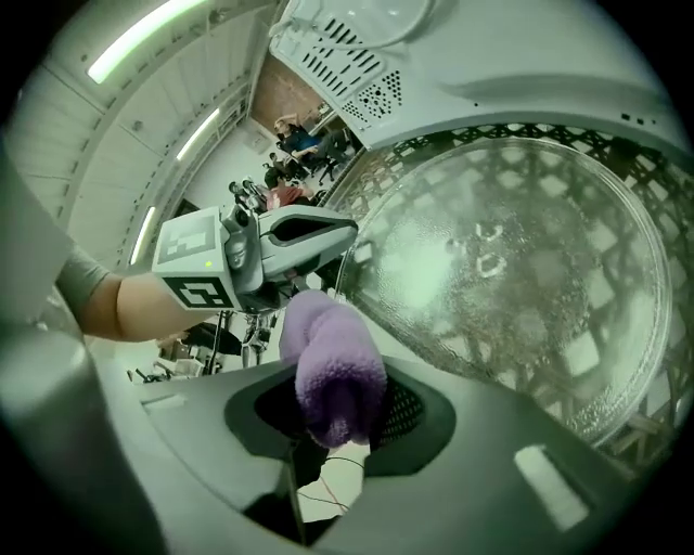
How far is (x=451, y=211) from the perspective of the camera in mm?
133

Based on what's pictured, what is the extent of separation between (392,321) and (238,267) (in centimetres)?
14.3

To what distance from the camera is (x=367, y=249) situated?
0.189 m

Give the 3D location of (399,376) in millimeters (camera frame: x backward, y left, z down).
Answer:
(-70, -27, 50)

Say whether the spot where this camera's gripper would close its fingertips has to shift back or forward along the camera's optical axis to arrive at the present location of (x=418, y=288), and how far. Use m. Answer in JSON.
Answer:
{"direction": "forward", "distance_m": 0.021}

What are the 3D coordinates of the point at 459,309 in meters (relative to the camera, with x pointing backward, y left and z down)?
(-0.097, -0.078, 0.024)

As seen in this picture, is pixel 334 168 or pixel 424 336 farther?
pixel 334 168

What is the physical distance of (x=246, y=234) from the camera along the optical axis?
14.7cm

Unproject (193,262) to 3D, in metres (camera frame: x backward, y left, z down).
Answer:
(-0.101, 0.119, -0.009)

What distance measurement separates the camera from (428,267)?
0.128 m

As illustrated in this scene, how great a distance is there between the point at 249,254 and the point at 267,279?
0.030m

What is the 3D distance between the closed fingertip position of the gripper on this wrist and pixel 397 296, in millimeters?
70

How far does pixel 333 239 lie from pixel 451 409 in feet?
0.501

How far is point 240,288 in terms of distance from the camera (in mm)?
129

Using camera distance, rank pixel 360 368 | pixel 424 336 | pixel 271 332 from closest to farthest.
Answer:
pixel 360 368 < pixel 424 336 < pixel 271 332

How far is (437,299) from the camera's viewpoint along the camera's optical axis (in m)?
0.112

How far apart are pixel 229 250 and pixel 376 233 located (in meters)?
0.159

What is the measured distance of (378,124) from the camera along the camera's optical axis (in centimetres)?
18.7

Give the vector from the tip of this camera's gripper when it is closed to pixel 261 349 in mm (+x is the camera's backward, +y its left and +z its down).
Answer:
(-1577, 959, 821)

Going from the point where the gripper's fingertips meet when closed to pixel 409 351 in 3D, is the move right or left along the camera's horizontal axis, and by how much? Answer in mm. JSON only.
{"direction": "right", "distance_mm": 54}

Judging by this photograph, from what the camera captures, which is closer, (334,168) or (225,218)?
(225,218)

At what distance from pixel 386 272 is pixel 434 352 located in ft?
0.274

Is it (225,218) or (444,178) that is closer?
(225,218)

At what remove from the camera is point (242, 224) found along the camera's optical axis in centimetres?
14.4

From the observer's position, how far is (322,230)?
0.539 ft

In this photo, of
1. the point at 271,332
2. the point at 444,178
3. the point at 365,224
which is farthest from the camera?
the point at 271,332

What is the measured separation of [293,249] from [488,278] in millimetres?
163
